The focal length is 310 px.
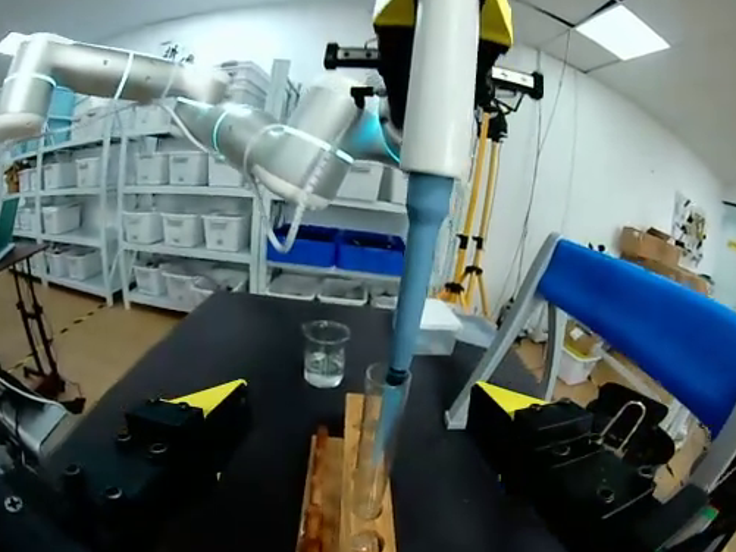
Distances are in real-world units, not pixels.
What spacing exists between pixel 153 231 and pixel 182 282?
44.6cm

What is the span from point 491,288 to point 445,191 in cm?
265.4

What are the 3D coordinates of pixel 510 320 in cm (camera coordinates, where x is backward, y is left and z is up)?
(-32.9, -16.5, -5.1)

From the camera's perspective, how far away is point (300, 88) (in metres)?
2.000

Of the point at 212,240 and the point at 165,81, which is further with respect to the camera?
the point at 212,240

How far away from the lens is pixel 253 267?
1.858m

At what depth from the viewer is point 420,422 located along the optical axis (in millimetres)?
378

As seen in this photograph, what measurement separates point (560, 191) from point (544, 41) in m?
1.385

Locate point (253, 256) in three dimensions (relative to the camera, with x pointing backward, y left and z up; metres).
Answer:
(-1.833, 0.710, 0.124)

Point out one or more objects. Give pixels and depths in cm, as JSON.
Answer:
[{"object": "tube", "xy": [369, 470], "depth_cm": 14.5}]

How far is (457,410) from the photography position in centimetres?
36.2

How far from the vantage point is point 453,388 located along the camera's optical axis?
461 mm

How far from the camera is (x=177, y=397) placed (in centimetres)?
33.7

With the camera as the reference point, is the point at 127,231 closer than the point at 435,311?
No

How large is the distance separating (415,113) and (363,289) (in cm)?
212.0

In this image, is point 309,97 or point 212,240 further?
point 212,240

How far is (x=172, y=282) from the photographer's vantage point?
6.098ft

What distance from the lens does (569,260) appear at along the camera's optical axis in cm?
27.3
